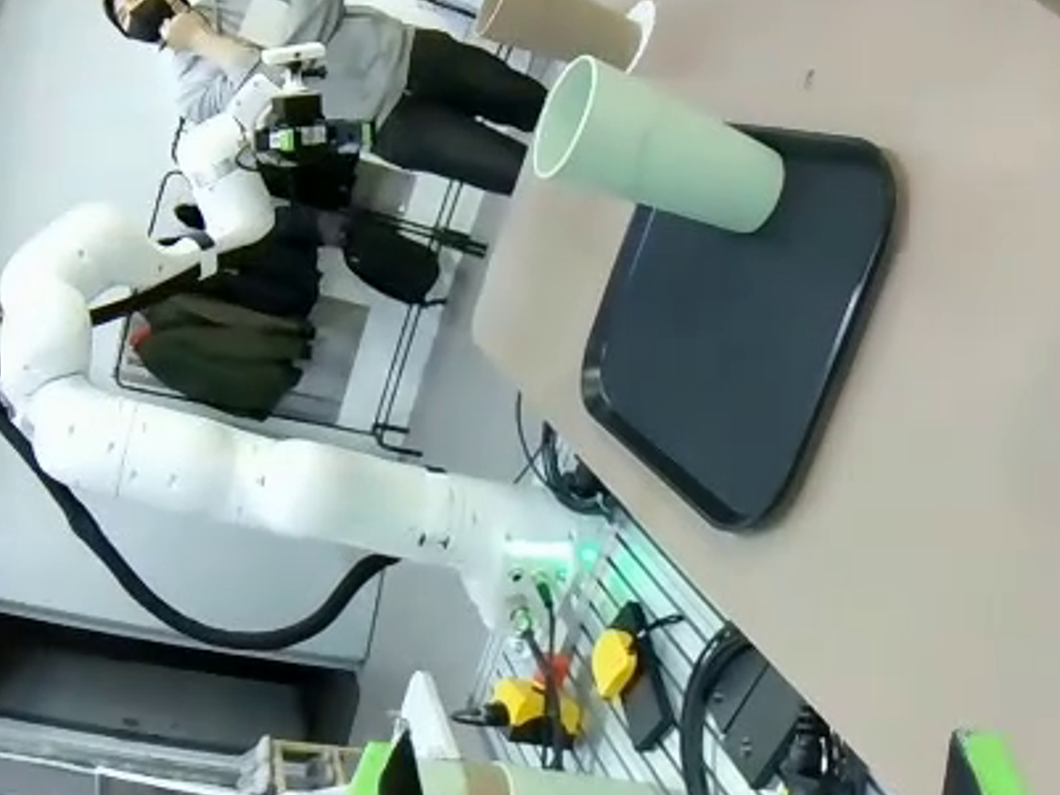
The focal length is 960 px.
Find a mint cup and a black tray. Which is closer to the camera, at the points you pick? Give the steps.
Mint cup: pixel (617, 136), depth ≈ 57.2 cm
Black tray: pixel (722, 334), depth ≈ 68.1 cm
Depths: 57.2 < 68.1
Closer to the camera: mint cup
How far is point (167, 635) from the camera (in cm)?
422.7
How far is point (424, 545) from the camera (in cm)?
105.8
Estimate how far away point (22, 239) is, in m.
3.470
